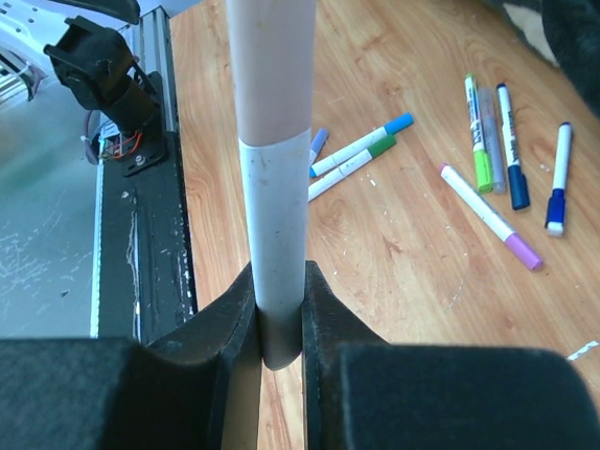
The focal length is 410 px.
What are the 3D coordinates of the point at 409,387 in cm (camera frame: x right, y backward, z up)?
(0.9, -3.2, -1.3)

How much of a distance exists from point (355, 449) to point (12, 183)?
0.793 m

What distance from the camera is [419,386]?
0.032 m

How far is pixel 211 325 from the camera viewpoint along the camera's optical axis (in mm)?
88

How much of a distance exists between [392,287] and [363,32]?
0.347 metres

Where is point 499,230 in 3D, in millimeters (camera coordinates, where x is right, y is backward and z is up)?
(164, -333, -5)

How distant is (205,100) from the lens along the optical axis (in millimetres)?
577

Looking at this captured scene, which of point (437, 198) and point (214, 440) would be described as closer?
point (214, 440)

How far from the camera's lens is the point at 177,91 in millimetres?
616

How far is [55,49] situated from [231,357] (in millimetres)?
527

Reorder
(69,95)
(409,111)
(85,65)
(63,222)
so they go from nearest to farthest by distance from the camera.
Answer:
(409,111), (85,65), (63,222), (69,95)

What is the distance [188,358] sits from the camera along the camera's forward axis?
0.214 ft

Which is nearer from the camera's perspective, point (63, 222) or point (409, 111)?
point (409, 111)

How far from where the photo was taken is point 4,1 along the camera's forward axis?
0.468 meters

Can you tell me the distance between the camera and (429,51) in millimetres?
465

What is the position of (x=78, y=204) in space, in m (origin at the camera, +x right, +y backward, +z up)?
(-0.309, -0.566, 0.029)

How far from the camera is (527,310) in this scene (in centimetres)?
30.6

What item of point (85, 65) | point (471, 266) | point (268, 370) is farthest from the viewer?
point (85, 65)

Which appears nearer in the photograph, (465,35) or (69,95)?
(465,35)

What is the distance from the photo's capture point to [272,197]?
72 millimetres

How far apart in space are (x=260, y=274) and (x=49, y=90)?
2.842 feet

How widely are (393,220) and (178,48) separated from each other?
504 mm

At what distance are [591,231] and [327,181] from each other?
23.2 cm
